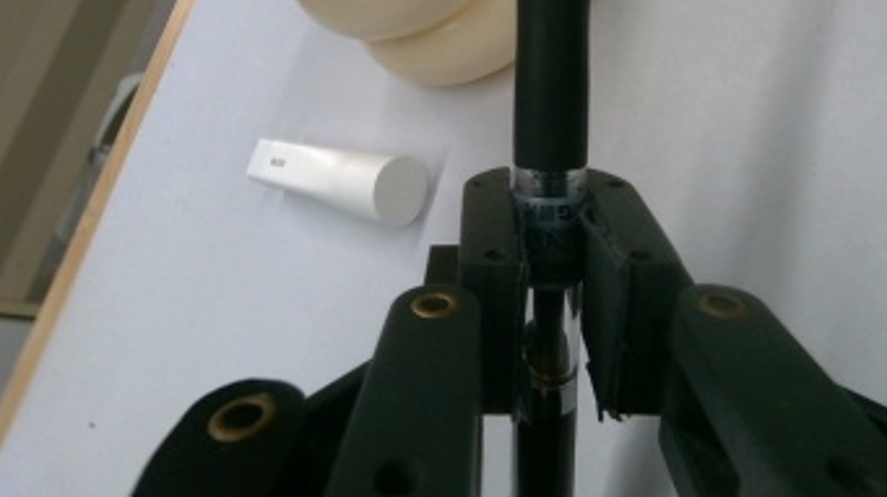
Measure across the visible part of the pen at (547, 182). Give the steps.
Actual size ≈ 1.1 cm
Opposite edges: (513, 182), (583, 183)
Size in the image = √((583 - 513)² + (183 - 182)²) = 70 px
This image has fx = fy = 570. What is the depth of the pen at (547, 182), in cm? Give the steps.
Depth = focal length × actual size / size in the image = 570 × 1.1 / 70 = 9.0 cm
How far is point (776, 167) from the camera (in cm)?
14.2
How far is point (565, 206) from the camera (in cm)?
8.8
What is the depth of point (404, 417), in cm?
5.4
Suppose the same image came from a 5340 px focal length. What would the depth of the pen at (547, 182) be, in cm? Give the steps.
Depth = focal length × actual size / size in the image = 5340 × 1.1 / 70 = 83.9 cm
